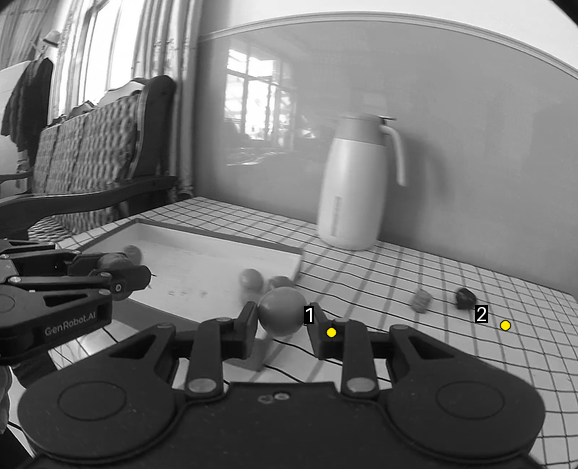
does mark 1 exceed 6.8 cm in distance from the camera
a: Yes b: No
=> a
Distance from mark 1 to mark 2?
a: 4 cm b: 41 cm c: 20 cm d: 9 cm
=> b
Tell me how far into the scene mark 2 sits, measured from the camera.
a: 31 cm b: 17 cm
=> a
